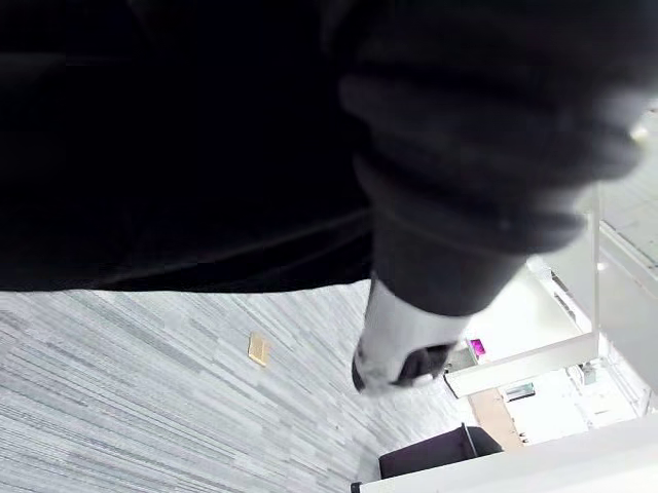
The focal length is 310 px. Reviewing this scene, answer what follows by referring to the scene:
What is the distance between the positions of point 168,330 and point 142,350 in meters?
0.098

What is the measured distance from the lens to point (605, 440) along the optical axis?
3.657ft

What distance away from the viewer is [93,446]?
643 mm

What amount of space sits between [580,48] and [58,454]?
2.924ft

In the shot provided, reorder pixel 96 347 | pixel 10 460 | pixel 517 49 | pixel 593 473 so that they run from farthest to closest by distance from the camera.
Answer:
pixel 593 473, pixel 96 347, pixel 10 460, pixel 517 49

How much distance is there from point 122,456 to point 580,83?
3.105 ft

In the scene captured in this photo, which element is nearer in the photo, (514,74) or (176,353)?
(514,74)

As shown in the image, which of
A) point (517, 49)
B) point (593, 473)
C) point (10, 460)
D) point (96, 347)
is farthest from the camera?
point (593, 473)

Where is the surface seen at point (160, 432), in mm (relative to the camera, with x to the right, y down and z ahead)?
(-442, 446, 782)

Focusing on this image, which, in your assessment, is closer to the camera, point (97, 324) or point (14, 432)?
point (14, 432)

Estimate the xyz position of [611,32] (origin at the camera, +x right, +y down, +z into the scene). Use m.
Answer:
(0.072, -0.059, 0.080)

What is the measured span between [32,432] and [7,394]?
0.271 feet

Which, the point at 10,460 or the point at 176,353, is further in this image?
the point at 176,353

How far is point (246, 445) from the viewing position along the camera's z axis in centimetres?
99.4

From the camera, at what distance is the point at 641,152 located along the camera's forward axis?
0.112m

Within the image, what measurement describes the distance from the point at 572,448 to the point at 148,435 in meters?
1.428

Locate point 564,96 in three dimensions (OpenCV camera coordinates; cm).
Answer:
(6.8, -4.8, 9.3)

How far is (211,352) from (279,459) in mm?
457

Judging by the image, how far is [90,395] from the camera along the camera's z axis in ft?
2.224

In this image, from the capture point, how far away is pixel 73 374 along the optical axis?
0.665 m

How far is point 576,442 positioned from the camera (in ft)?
3.833

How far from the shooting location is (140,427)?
74.3cm

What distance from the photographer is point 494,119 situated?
96mm
